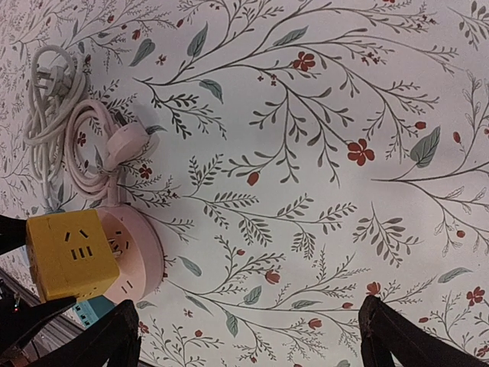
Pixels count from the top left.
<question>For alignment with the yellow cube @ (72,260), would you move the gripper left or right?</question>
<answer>Left.</answer>
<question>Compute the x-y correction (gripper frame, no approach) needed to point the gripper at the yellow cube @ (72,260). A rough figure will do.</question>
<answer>Left 12 cm, down 2 cm.</answer>
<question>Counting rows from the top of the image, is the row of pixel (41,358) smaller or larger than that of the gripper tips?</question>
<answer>Larger.</answer>
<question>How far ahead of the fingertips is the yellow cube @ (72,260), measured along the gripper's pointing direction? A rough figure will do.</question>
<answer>5 cm.</answer>
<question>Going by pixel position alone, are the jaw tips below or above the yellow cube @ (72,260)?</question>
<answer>Below.</answer>
